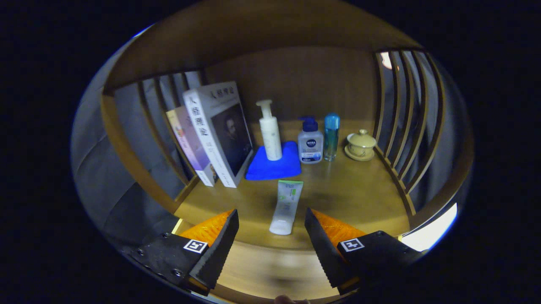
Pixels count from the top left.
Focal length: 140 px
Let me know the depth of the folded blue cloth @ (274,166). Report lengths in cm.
34.3 centimetres
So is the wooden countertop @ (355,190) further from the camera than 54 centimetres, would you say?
no
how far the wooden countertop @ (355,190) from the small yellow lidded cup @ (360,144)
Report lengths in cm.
13.3 centimetres
